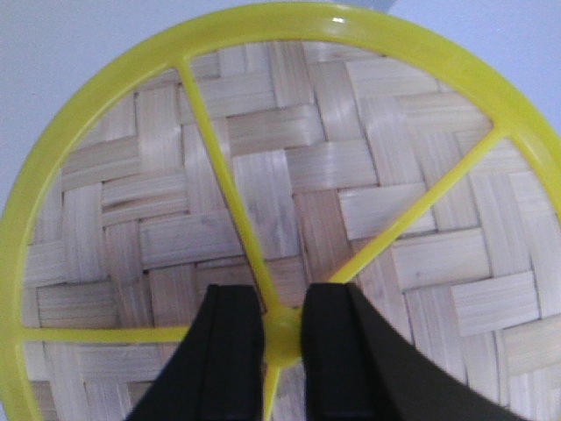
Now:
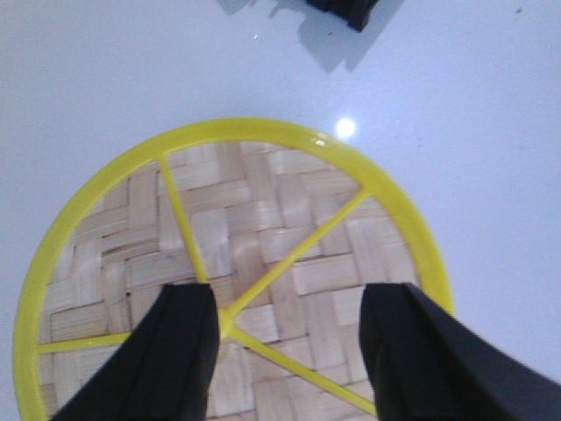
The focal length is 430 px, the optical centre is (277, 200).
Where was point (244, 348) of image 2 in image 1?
hidden
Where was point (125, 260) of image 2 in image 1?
[139, 221]
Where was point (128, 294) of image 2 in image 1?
[145, 272]
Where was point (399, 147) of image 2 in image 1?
hidden
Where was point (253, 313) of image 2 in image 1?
hidden
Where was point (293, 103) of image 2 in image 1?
hidden
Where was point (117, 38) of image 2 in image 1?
out of view
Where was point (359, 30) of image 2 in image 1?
out of view
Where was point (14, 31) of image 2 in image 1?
out of view
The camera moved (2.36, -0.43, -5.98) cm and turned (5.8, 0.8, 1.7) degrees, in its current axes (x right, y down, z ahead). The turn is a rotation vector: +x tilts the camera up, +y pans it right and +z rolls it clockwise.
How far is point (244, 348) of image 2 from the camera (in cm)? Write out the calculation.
In image 1: hidden, so can't triangulate
Depth by eye ≈ 19.3 cm
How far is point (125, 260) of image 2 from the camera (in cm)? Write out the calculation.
In image 1: (139, 221)
Lens distortion: small
Without the rotation = (139, 221) rotated by (-5.8, -0.8, -1.7) degrees = (132, 269)
Parallax in y = 269 − 260 = 9 px, too small to triangulate
Depth by eye ≈ 20.9 cm
